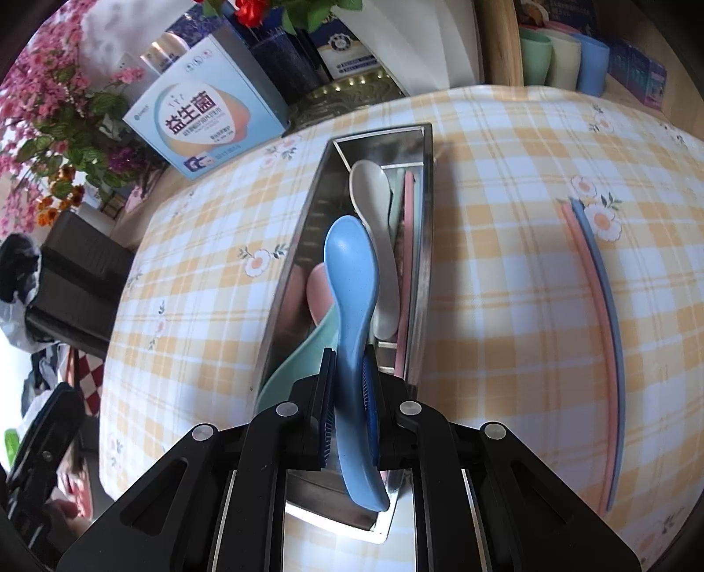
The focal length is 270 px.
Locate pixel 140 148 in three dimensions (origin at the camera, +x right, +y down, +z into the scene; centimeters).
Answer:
(-64.1, -44.4, 57.0)

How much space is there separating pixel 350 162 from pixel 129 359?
0.39 metres

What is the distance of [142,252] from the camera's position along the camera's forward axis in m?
0.41

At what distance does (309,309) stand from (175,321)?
0.20 meters

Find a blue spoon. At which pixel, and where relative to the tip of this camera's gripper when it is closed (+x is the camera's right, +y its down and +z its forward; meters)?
(353, 273), offset (0.002, -0.045, 0.003)

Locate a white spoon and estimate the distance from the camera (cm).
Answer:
(373,207), 20.4 cm

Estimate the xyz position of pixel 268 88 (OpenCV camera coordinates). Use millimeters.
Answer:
(-135, -350, 355)

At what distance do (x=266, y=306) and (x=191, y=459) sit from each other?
6.95 inches

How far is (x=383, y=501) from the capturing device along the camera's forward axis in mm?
85

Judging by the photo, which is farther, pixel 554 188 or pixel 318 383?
pixel 554 188

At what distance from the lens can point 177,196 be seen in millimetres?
438

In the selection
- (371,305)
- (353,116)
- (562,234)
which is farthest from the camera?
(353,116)

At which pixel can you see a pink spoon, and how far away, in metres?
(318,291), 0.185 metres

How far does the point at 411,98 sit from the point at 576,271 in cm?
27.3

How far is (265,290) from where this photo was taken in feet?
0.76

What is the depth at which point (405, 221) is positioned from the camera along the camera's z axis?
200 millimetres

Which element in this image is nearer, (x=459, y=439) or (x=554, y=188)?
(x=459, y=439)

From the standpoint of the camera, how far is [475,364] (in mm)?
145

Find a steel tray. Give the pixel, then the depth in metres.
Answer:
(423, 228), 0.149 metres

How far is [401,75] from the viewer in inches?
10.06

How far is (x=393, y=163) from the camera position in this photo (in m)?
0.23

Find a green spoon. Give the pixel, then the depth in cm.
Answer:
[303, 357], 15.9 cm
